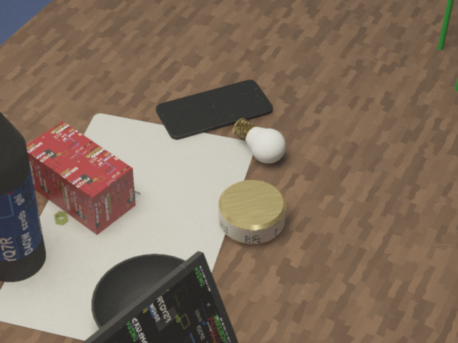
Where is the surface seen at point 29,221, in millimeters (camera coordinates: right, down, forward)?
(-228, 58, 1118)

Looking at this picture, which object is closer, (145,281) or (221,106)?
(145,281)

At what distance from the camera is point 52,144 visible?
123.5cm

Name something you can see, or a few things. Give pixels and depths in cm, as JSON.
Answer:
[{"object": "phone", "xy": [213, 109], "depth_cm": 137.9}, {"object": "can", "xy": [252, 211], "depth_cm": 120.6}]

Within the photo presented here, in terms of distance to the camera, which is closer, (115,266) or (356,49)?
(115,266)

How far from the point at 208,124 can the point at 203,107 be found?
37 millimetres

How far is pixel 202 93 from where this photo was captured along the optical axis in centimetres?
140.2

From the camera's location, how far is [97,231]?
121.7cm

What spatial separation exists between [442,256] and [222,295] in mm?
279

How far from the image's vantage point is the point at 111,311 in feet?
3.695

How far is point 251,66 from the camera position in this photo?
146.4cm

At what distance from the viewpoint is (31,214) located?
1.114m

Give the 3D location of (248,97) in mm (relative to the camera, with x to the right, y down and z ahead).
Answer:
(28, -106, 1398)

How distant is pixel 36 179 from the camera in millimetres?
1253

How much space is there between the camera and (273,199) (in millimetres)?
1221

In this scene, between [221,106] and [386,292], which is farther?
[221,106]

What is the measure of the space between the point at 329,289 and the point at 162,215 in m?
0.235

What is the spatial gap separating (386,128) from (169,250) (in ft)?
1.223
